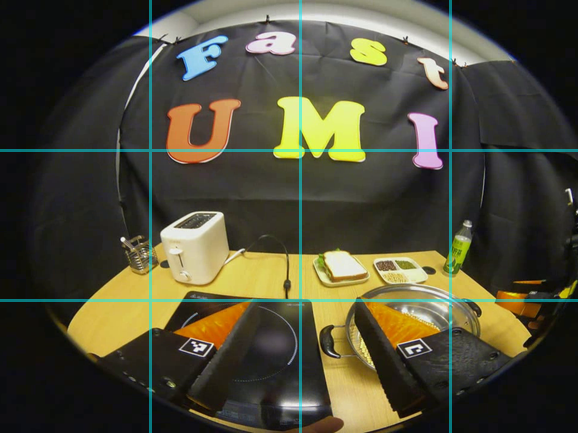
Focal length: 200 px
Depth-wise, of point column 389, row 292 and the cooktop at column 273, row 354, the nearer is the cooktop at column 273, row 354.
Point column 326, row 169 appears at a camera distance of 71.9 cm.
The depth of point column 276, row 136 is 69.4 cm.
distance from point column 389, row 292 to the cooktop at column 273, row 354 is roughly 29.2 cm
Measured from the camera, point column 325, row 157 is 71.0 cm away.
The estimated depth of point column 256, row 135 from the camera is 69.1 cm.
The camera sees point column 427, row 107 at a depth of 63.7 cm.
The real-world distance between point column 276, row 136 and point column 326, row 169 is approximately 24.6 cm.
